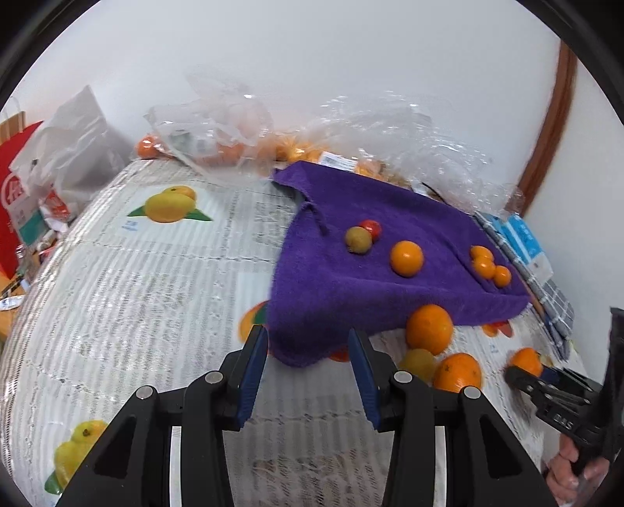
Query: In a y-up frame laid over the photo, is the y component of the offset vector from the orange at pixel [429, 324] toward the small red fruit at pixel [371, 226] positive or negative?
Result: Positive.
Query: If you pull the orange at pixel [429, 324] toward the centre of the photo, on which side of it are you, left or right?
Result: Left.
